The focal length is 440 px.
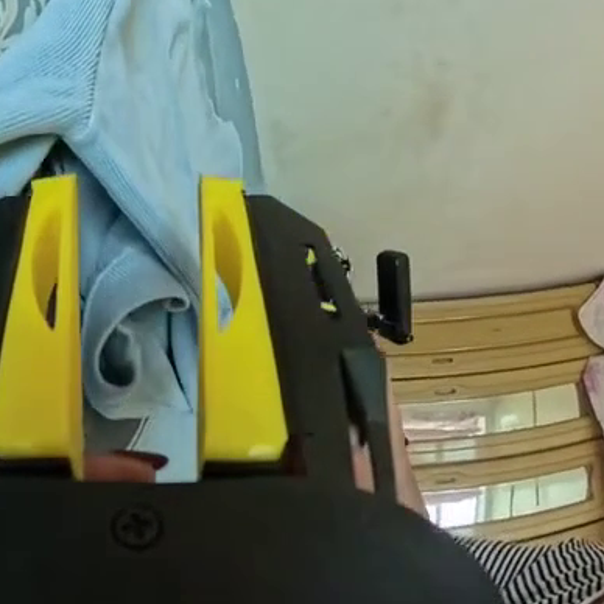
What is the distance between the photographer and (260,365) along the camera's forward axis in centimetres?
8.0

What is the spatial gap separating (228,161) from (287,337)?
0.577m

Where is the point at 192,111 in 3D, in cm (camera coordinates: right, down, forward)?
(-11.1, -20.5, 43.1)

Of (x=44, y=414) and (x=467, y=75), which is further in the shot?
(x=467, y=75)

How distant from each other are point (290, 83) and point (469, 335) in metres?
1.497

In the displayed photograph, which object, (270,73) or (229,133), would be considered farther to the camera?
(270,73)

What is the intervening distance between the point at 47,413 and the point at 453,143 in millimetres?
1325

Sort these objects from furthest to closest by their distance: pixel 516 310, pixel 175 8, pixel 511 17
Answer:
pixel 516 310, pixel 511 17, pixel 175 8

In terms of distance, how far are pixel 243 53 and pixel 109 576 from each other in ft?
3.215

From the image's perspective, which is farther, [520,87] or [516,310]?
[516,310]

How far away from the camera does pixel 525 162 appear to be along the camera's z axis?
1308mm

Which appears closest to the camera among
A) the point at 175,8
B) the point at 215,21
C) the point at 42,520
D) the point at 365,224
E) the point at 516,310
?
the point at 42,520

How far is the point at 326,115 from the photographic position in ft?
3.503

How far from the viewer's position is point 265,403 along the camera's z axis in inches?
2.99

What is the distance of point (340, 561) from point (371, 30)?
1.011m

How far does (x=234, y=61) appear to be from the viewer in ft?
2.418

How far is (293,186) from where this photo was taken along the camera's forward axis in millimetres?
1309

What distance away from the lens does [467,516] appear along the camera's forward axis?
181.7 cm

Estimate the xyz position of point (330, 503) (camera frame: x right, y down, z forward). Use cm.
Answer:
(0.6, 2.9, 6.2)

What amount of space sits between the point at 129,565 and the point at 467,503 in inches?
83.35

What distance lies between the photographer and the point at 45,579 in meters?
0.044

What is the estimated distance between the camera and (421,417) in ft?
6.345

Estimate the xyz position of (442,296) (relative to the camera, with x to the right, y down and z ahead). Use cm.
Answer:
(68.0, -0.5, 214.1)
